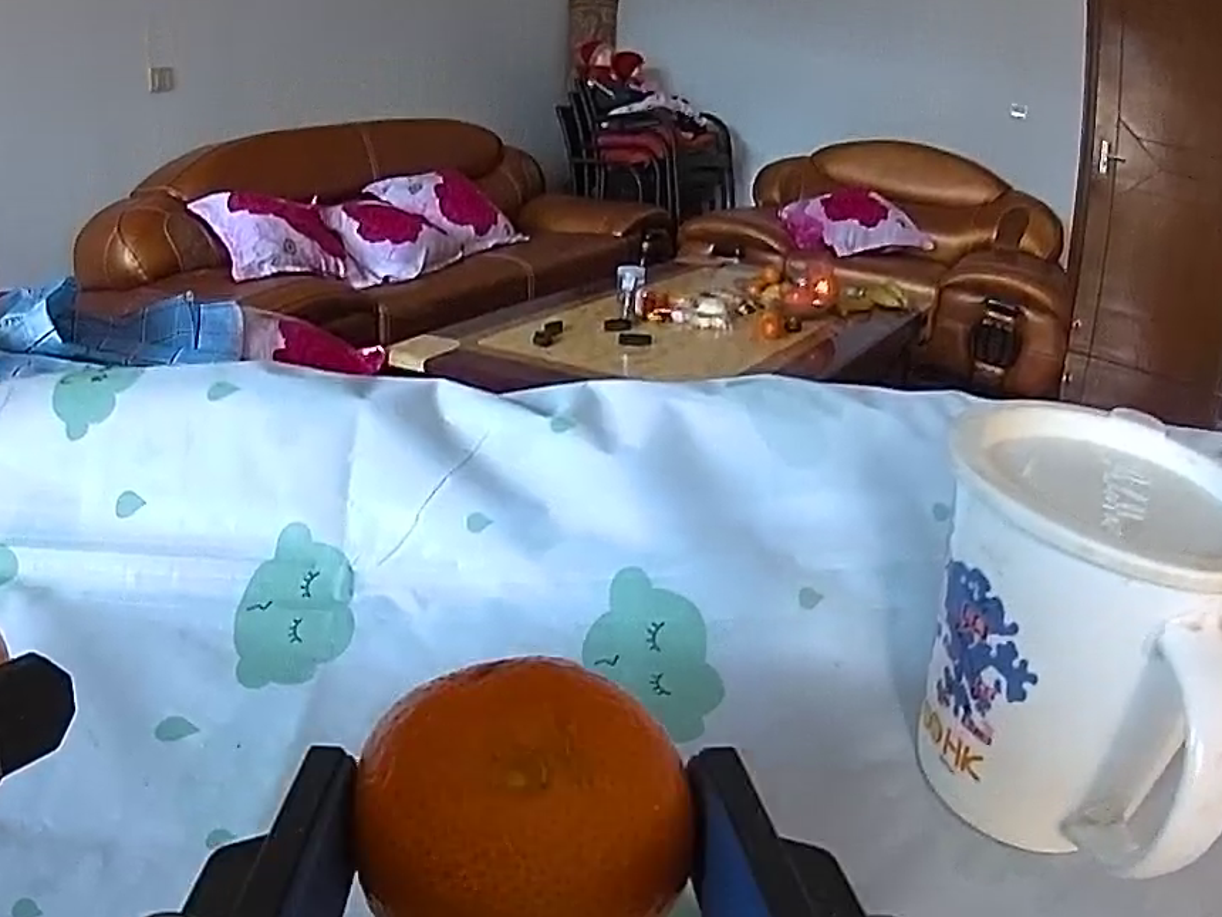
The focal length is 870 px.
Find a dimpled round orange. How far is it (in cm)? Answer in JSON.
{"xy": [525, 819], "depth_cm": 9.8}
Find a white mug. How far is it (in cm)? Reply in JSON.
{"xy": [1117, 562], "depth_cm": 14.8}
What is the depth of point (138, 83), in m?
2.363
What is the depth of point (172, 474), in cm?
32.0
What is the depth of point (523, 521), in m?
0.297
